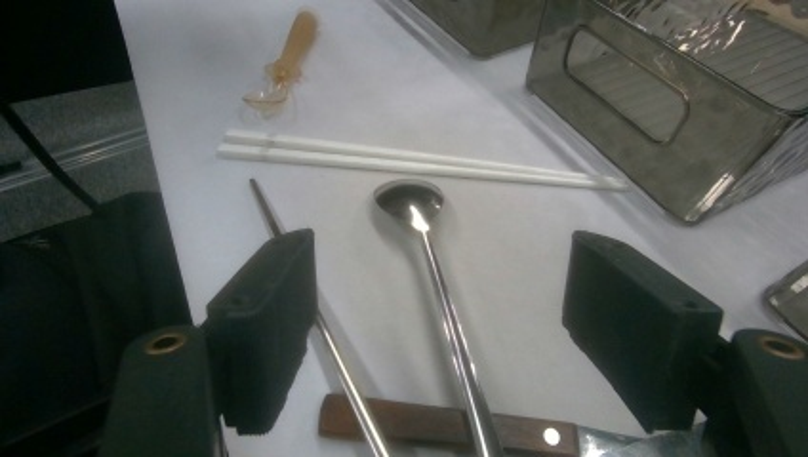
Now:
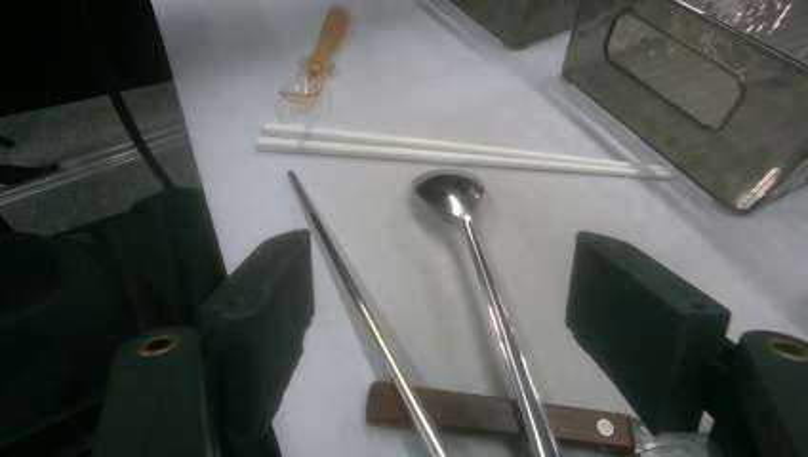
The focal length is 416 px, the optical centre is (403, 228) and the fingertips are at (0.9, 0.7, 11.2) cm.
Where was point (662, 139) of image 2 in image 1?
[617, 152]
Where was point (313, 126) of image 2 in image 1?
[276, 134]
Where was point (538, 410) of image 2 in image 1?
[488, 420]
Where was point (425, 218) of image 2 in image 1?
[385, 228]
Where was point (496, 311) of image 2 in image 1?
[450, 322]
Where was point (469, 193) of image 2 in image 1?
[430, 204]
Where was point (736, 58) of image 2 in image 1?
[680, 77]
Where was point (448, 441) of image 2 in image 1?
[399, 453]
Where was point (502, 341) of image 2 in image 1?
[454, 353]
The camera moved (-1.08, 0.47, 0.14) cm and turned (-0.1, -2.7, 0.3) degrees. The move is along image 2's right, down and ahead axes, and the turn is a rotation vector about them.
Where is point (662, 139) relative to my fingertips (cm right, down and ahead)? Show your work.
In image 1: (617, 152)
Lens distortion: small
Corrected for the turn = (617, 152) rotated by (0.1, 2.7, -0.3) degrees = (642, 148)
Shift in x = 642 − 662 = -20 px
Pixels from centre = 642 − 403 = 239 px
Depth = (focal length × move right − pixels from centre × move ahead) / shift = (416 × (-1.08) − 239 × 0.14) / (-20) = (-449.28 − 33.46) / (-20) = -482.74 / (-20) = 24.1 cm
Right of the camera = (x − centre x) × depth / focal length = (662 − 403) × 24.1 / 416 = 15.0 cm
Down from the camera = (y − centre y) × depth / focal length = (139 − 228) × 24.1 / 416 = -5.2 cm
Offset = (right, down, depth) − fingertips = (15.0, -5.2, 24.1) − (0.9, 0.7, 11.2) = (14.1, -5.9, 12.9) cm
If I closed now, would that point be between the fingertips? no
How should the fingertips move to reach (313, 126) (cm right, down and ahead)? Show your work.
In image 1: (276, 134)
Lens distortion: small
Corrected for the turn = (276, 134) rotated by (0.1, 2.7, -0.3) degrees = (297, 135)
Shift in x = 297 − 313 = -16 px
Pixels from centre = 297 − 403 = -106 px
Depth = (focal length × move right − pixels from centre × move ahead) / shift = (416 × (-1.08) − (-106) × 0.14) / (-16) = (-449.28 − (-14.84)) / (-16) = -434.44 / (-16) = 27.2 cm
Right of the camera = (x − centre x) × depth / focal length = (313 − 403) × 27.2 / 416 = -5.9 cm
Down from the camera = (y − centre y) × depth / focal length = (126 − 228) × 27.2 / 416 = -6.7 cm
Offset = (right, down, depth) − fingertips = (-5.9, -6.7, 27.2) − (0.9, 0.7, 11.2) = (-6.8, -7.4, 16.0) cm
If I closed now, would that point be between the fingertips? no
